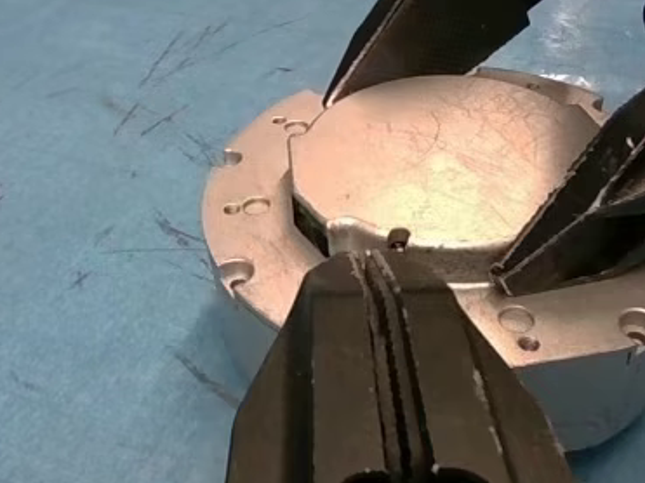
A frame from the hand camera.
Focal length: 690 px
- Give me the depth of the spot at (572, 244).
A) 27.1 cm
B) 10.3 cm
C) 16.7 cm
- B
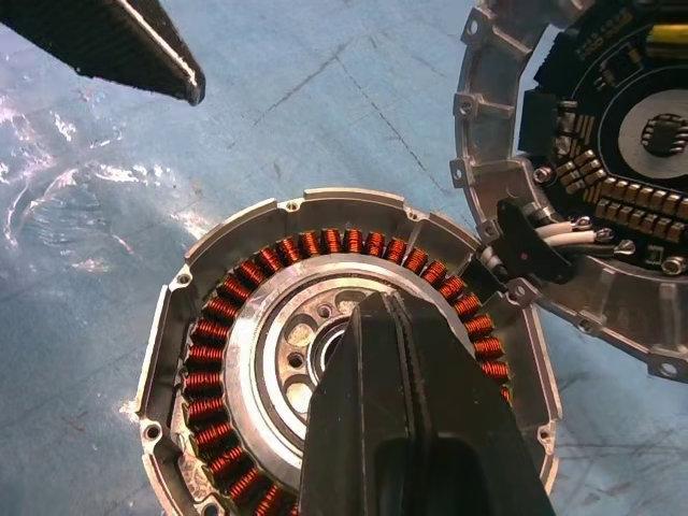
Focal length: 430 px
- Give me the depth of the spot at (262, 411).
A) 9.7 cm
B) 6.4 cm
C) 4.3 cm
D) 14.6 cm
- A
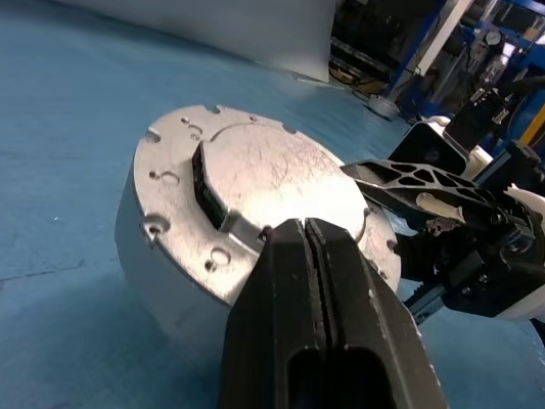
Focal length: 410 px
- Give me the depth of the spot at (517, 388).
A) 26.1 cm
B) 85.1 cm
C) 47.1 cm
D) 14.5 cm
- A
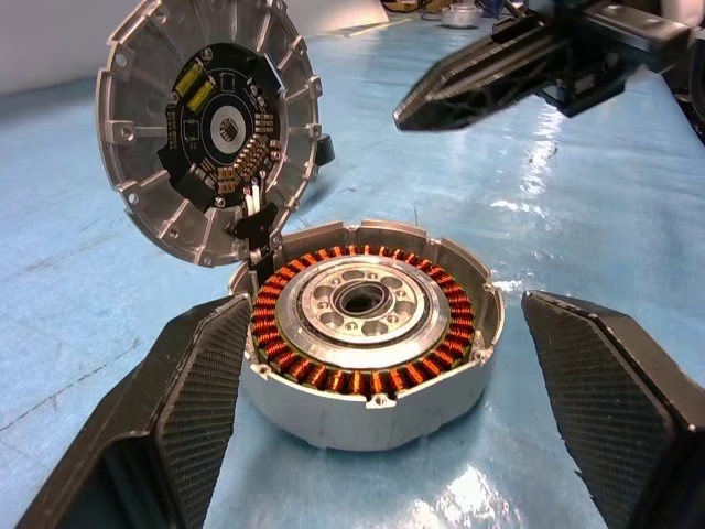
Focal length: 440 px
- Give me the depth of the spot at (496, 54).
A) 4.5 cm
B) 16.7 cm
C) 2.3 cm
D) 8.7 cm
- B
